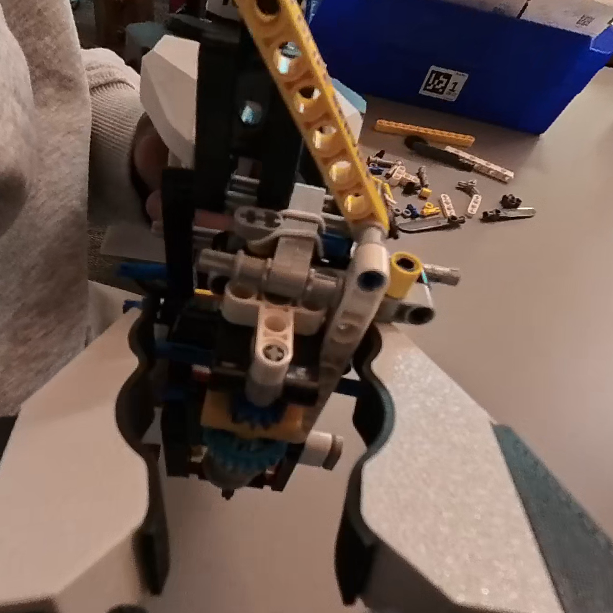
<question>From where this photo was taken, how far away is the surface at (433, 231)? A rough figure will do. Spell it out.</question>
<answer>Forty-five centimetres</answer>
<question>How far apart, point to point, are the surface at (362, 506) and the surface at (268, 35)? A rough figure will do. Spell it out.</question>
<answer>Eight centimetres</answer>
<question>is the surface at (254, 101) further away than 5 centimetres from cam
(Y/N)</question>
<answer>Y</answer>
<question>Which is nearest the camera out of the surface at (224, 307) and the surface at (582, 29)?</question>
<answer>The surface at (224, 307)</answer>
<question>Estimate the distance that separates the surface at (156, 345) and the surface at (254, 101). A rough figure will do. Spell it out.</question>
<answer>Six centimetres</answer>
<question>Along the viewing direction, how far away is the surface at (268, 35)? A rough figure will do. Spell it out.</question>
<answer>Ten centimetres</answer>
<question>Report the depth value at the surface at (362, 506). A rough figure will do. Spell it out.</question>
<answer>Seven centimetres</answer>
